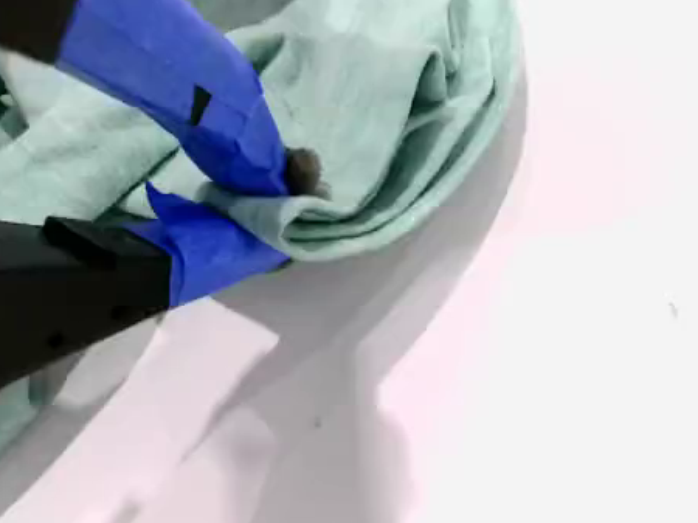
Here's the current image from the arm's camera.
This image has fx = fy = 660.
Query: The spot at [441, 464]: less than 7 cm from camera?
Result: No.
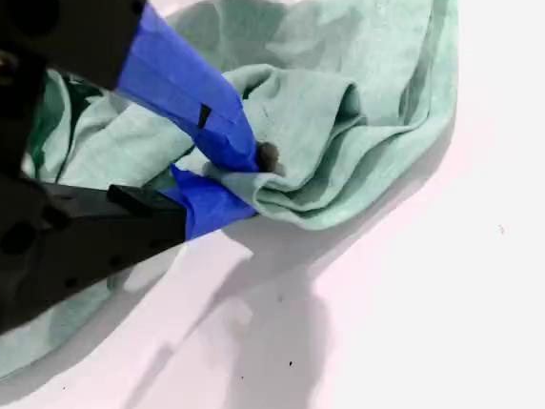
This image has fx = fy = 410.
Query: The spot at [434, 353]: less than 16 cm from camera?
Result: Yes.
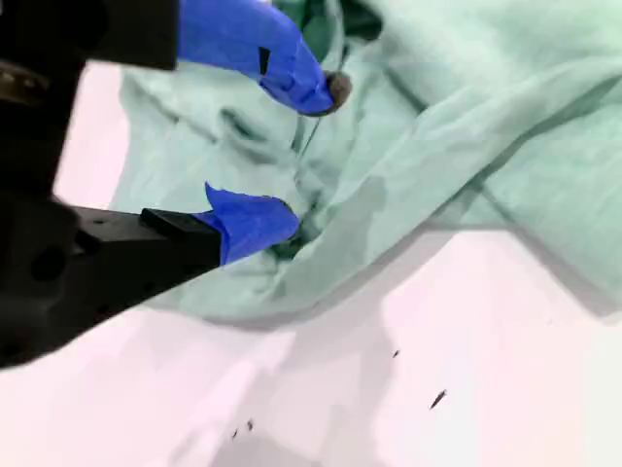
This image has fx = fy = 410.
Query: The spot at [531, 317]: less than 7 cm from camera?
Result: No.
